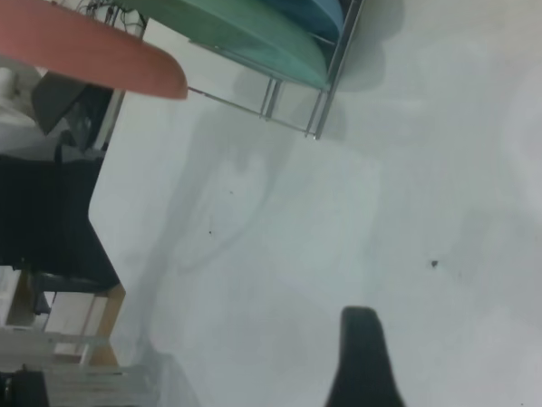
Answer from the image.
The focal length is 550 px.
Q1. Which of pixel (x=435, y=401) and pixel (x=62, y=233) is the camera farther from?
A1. pixel (x=62, y=233)

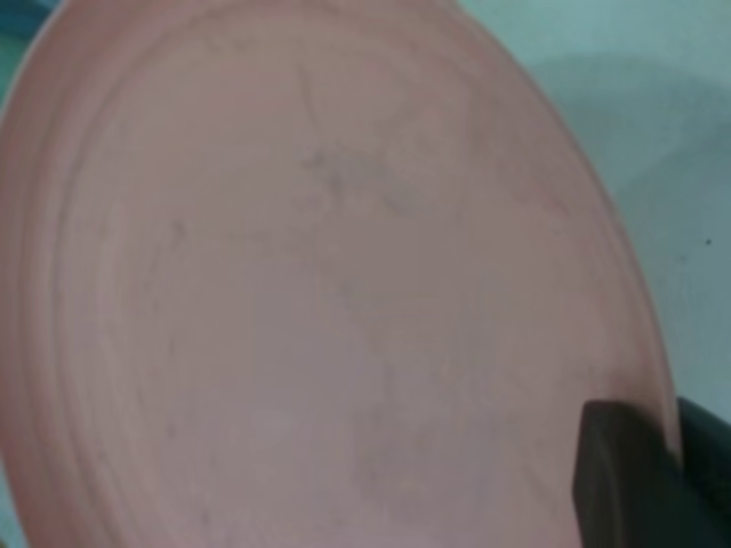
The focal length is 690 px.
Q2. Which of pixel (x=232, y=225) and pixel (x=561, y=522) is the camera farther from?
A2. pixel (x=232, y=225)

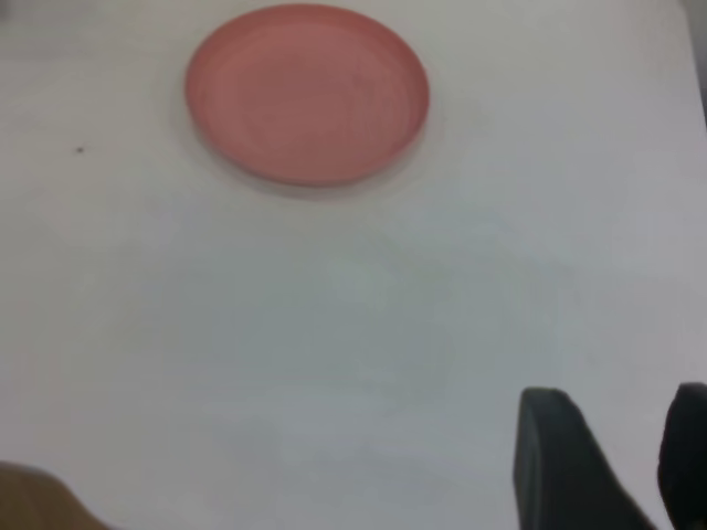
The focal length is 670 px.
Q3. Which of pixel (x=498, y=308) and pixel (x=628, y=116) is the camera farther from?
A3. pixel (x=628, y=116)

